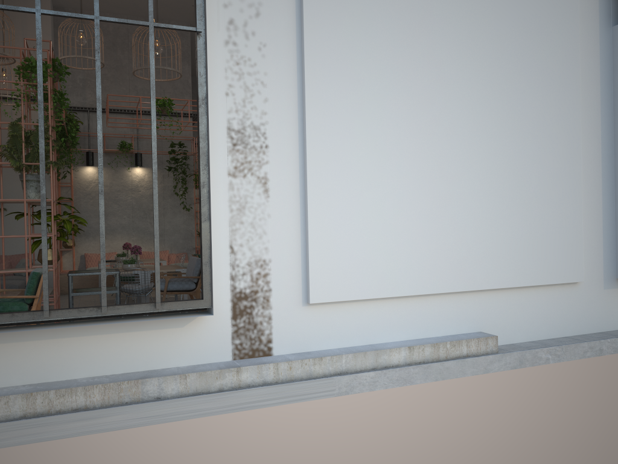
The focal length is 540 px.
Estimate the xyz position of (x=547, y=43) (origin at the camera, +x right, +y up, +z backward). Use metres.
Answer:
(3.04, 2.40, -6.82)

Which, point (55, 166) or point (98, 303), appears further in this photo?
point (98, 303)

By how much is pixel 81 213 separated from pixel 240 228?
10.1m

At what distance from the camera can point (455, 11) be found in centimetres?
629

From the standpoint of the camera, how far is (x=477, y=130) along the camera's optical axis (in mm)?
6406

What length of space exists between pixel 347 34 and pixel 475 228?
2691 millimetres

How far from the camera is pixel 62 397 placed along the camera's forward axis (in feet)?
14.8

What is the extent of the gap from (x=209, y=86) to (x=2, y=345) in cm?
300

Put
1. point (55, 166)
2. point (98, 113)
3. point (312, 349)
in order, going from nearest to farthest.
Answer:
point (98, 113)
point (312, 349)
point (55, 166)

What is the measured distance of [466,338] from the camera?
6.17 metres

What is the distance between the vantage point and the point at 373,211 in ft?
19.3

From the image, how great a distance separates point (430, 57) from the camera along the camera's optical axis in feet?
20.2

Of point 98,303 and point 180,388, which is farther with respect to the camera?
point 98,303

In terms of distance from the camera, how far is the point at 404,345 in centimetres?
587

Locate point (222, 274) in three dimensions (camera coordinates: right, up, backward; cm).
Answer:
(-86, -42, -532)

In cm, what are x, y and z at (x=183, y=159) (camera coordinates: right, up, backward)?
(-338, 194, -1443)

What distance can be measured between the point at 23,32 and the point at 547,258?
1250cm

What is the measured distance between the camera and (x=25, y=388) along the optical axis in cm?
455

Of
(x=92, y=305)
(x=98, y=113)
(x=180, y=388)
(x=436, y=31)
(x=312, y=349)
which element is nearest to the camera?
(x=98, y=113)

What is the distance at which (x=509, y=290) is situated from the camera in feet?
21.9

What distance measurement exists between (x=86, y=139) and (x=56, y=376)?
10.6 m

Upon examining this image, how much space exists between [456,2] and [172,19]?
10.6 metres

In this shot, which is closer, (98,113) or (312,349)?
(98,113)
